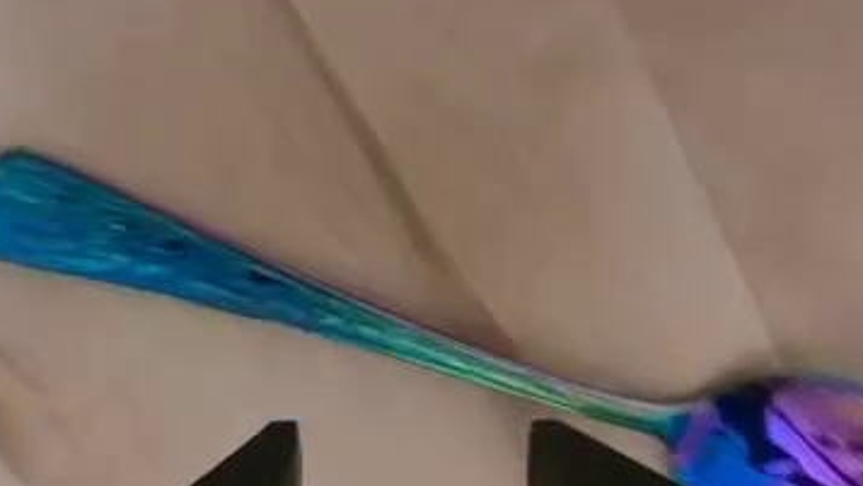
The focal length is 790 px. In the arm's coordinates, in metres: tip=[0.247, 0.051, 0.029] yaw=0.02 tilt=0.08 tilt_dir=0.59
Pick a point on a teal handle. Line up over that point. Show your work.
Teal handle: pixel (383, 330)
Spot straight below the gripper: (397, 349)
Offset right in the image ≈ -0.003 m
Offset up in the image ≈ 0.003 m
Image right, in the arm's axes = (cos(yaw), sin(yaw)) = (cos(0.02), sin(0.02)) = (1.000, 0.020)
Image up, in the arm's axes = (-sin(yaw), cos(yaw)) = (-0.020, 1.000)
Move = offset right × image right + offset up × image up = -0.003 × (1.000, 0.020) + 0.003 × (-0.020, 1.000) = (-0.003, 0.003) m
Target = tip + move = (0.247, 0.051) + (-0.003, 0.003) = (0.244, 0.054) m
Length of the move = √((-0.003)² + 0.003²) = 0.004 m
Lined up to begin with (within 0.02 m)? 0.004 < 0.02, so yes
